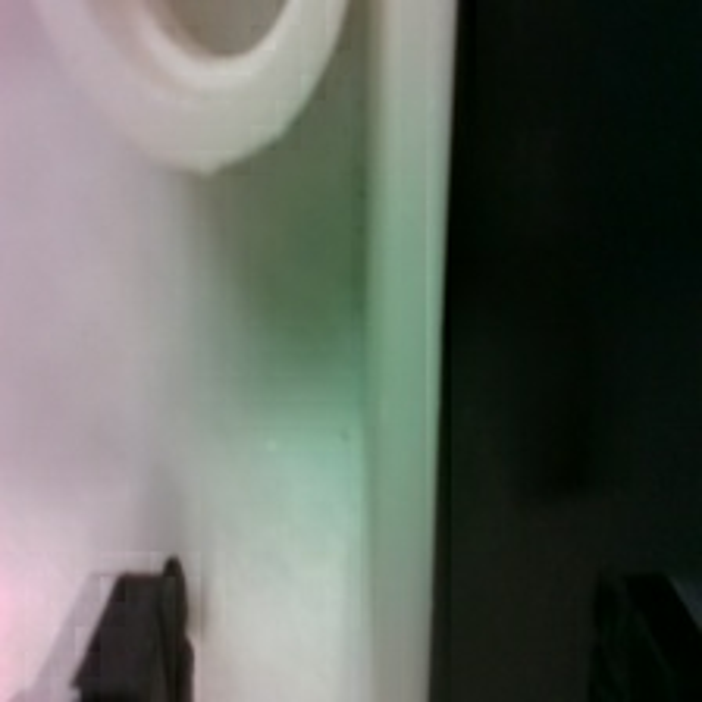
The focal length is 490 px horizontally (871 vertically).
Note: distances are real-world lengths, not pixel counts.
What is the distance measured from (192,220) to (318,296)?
0.83 inches

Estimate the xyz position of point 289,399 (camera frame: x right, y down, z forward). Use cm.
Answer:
(-1.2, 0.5, 8.6)

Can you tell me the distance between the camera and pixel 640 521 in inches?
3.96

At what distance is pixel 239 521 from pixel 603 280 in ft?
0.231

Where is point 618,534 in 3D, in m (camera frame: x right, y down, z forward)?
(0.053, 0.021, 0.100)

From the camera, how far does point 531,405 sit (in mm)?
93

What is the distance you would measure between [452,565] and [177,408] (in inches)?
2.15

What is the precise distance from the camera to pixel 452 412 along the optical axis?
0.092m

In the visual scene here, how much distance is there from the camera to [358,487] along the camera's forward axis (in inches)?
3.57

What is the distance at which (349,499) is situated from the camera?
0.299 ft

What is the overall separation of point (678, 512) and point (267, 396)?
0.274 feet

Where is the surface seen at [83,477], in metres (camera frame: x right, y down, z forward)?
(-0.048, 0.013, 0.087)

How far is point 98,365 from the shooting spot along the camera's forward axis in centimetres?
8.3

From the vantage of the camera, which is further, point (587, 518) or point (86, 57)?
point (587, 518)

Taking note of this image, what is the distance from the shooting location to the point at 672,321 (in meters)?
0.093

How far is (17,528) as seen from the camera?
8.8cm

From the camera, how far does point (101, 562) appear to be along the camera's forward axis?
0.090m

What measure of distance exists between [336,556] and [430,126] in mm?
47

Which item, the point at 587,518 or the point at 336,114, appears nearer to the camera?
the point at 336,114

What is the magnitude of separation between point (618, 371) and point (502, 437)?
0.075 ft
